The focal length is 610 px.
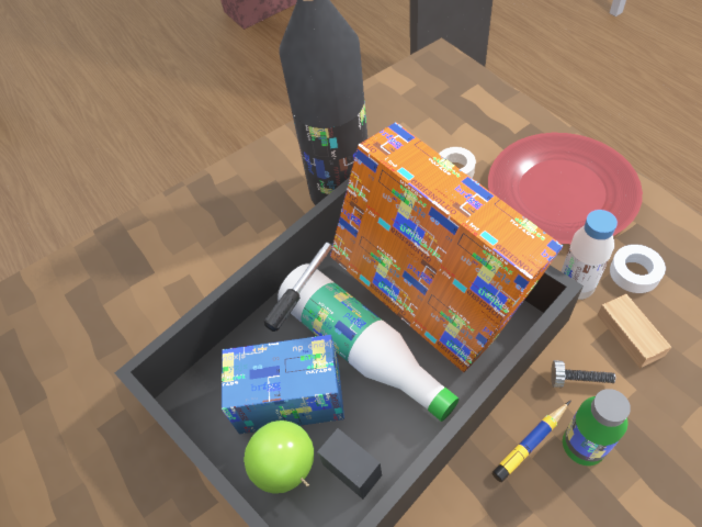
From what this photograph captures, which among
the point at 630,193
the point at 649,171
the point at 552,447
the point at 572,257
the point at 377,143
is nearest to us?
the point at 377,143

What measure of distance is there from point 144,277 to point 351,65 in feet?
1.255

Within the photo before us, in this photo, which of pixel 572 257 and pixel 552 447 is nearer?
pixel 552 447

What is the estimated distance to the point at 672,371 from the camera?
2.150 ft

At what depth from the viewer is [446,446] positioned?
564 millimetres

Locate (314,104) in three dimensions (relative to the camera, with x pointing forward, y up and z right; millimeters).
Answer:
(668, 175, -41)

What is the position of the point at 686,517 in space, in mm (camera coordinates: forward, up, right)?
(573, -240, 317)

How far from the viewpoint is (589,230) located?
2.064ft

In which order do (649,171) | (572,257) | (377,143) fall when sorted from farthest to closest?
(649,171)
(572,257)
(377,143)

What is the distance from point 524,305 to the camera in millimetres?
713

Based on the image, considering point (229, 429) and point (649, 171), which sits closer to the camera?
point (229, 429)

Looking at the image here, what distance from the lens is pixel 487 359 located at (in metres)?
0.679

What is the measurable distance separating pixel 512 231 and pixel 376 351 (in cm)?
19.2

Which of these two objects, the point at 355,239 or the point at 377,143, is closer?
the point at 377,143

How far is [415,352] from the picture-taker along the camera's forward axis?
0.691 m

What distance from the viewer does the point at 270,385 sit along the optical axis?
23.73 inches

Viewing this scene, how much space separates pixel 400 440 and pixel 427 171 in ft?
0.920

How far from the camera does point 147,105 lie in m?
2.414

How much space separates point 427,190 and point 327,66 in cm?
18.3

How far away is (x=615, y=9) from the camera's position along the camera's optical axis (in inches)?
96.53

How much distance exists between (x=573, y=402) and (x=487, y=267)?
21.2cm

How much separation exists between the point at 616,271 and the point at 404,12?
220.0 cm

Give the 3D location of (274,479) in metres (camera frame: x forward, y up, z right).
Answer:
(0.569, -0.203, -0.072)
